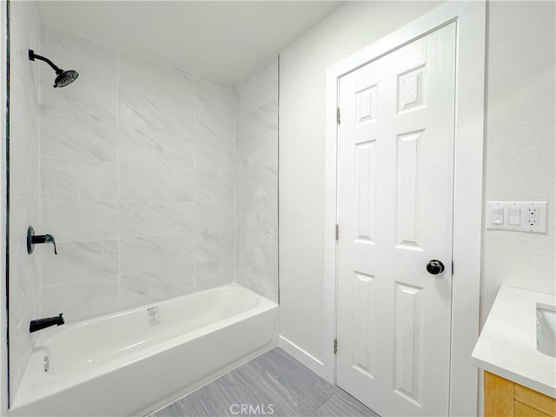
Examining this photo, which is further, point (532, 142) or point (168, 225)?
point (168, 225)

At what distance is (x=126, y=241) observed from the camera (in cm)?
199

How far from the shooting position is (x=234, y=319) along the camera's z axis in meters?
1.83

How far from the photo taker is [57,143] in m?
1.72

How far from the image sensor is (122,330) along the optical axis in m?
1.93

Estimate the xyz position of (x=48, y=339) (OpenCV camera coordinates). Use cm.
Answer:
(-149, 85, 158)

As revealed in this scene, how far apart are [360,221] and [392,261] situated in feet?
0.94

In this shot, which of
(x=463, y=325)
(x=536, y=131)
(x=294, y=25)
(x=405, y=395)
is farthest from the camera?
(x=294, y=25)

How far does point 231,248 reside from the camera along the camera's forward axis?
2.63 metres

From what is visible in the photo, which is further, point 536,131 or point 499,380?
point 536,131

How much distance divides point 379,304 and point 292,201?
3.07 feet

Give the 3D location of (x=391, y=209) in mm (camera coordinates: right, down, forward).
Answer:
(616, 7, 1324)

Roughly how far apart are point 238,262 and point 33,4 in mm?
2404

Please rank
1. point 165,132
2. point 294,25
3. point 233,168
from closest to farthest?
point 294,25, point 165,132, point 233,168

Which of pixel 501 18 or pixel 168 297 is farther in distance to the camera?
pixel 168 297

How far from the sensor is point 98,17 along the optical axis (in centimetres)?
165

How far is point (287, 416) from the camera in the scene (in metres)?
1.41

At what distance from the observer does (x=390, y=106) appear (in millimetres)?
1312

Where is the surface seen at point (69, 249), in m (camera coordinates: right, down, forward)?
(-1.51, 0.30, 1.77)

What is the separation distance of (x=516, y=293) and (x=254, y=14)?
205 centimetres

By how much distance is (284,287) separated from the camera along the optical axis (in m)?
2.03

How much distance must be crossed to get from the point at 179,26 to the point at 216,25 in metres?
0.27

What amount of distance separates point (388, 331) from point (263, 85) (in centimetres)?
214
